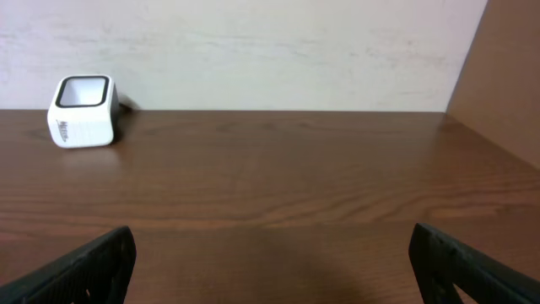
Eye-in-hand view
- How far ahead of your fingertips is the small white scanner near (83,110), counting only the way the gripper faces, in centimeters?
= 34
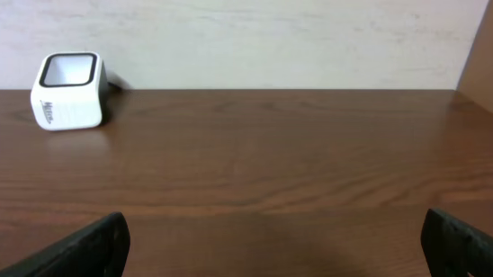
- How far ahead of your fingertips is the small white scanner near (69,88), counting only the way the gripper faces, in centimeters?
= 33
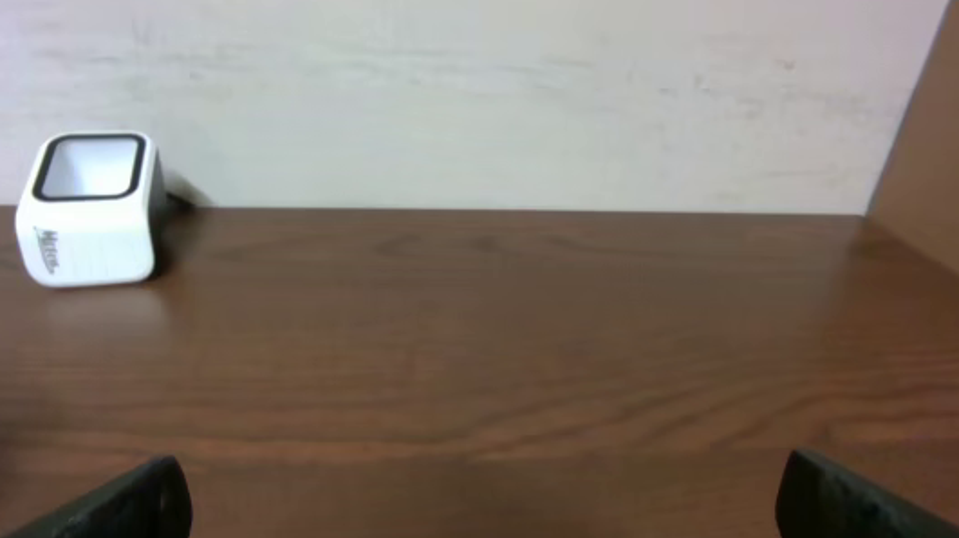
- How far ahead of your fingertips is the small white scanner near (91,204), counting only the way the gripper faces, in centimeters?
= 34
